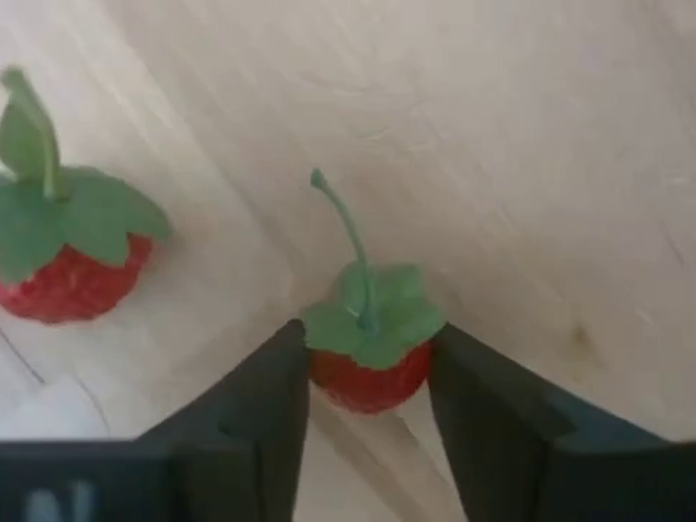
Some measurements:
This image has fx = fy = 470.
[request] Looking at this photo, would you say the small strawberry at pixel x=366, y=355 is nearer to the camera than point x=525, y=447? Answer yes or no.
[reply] No.
